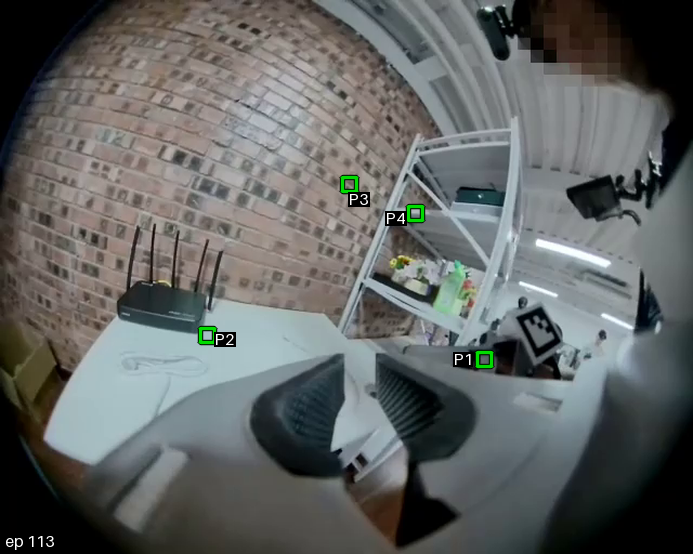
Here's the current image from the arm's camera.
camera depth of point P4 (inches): 29.7
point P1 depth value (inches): 5.3
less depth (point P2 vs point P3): point P2
